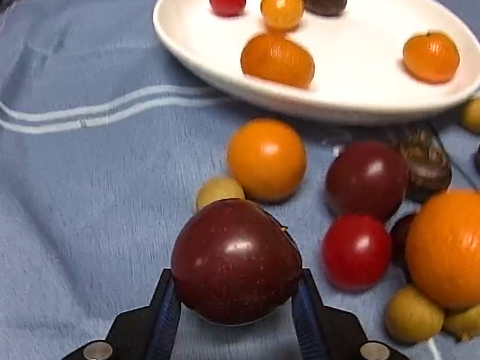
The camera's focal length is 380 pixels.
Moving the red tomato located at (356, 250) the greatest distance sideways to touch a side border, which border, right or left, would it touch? left
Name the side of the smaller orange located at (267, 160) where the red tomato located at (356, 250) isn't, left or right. left
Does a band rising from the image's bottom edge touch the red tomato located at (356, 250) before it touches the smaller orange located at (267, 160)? yes
